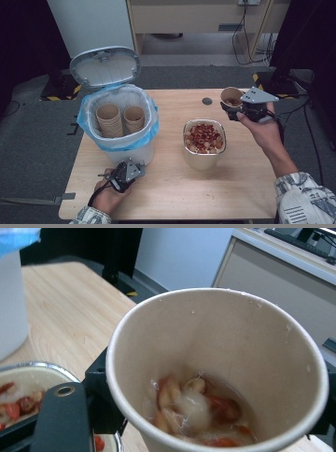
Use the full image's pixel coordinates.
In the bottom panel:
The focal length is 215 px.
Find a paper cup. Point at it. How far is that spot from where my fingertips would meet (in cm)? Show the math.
Where the fingertips would meet: at (201, 349), depth ≈ 11.2 cm
Paper cup: at (217, 367), depth ≈ 13.0 cm
Forward = object depth - fingertip depth = 13.0 - 11.2 = 1.8 cm
Right of the fingertips ≈ 1.2 cm
Down from the fingertips ≈ 1.2 cm
Straight-line distance = sqrt(forward^2 + right^2 + down^2) = sqrt(1.8^2 + 1.2^2 + 1.2^2) = 2.5 cm
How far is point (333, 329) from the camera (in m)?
1.210
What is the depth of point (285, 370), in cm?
8.9
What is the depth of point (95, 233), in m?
1.569
